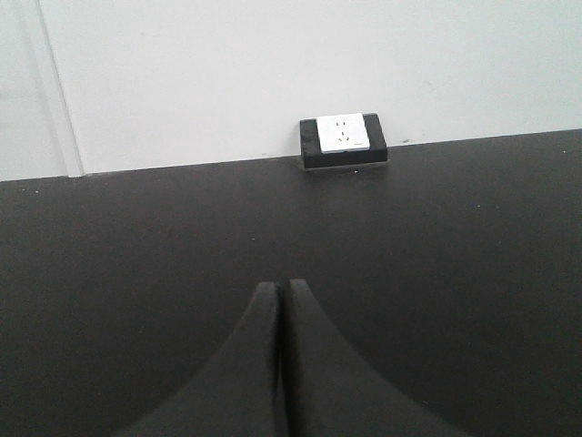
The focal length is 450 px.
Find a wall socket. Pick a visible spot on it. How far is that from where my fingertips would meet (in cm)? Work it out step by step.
Where the fingertips would meet: pixel (281, 309), depth ≈ 12.0 cm
Wall socket: pixel (342, 132), depth ≈ 80.2 cm
Forward = object depth − fingertip depth = 80.2 − 12.0 = 68.2 cm
Right of the fingertips ≈ 11.0 cm
Down from the fingertips ≈ -14.7 cm
Distance = √(forward² + right² + down²) = √(68.2² + 11.0² + (-14.7)²) = 70.6 cm
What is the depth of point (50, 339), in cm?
39.0
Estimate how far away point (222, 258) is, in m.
0.505
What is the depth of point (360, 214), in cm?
58.4
